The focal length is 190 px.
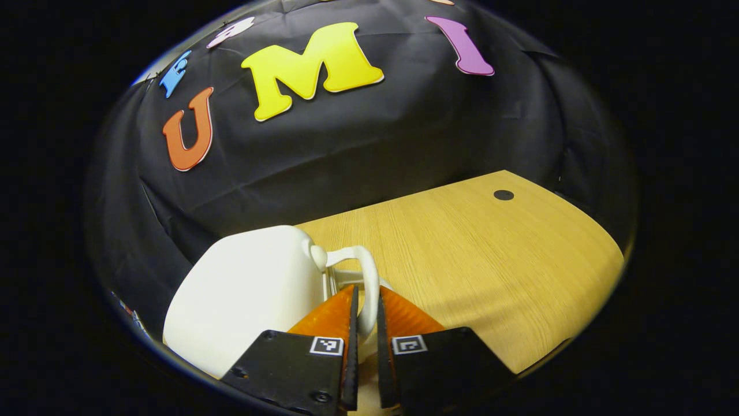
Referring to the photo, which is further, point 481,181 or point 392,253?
point 481,181

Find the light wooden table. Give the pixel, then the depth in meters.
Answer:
(491, 259), 0.228 meters

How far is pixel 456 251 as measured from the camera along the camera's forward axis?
0.887ft

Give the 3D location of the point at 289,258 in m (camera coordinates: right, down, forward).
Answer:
(-0.079, 0.055, 0.166)

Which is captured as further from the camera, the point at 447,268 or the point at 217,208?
the point at 217,208

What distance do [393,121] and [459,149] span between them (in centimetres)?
20.1

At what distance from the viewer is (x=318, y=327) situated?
0.086 meters

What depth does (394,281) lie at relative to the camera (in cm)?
25.8

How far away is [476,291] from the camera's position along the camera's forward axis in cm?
19.1

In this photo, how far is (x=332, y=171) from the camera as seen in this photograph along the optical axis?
0.449m

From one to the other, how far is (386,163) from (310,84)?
30.4 centimetres

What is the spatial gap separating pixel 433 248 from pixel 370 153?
28.8 centimetres

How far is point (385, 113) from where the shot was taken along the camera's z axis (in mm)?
375

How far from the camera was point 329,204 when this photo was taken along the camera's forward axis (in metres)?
0.503

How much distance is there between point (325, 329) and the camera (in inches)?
3.31

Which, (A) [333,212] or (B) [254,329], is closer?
(B) [254,329]

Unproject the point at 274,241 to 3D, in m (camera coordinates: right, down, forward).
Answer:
(-0.110, 0.041, 0.192)

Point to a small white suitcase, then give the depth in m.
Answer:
(247, 289), 0.131 m
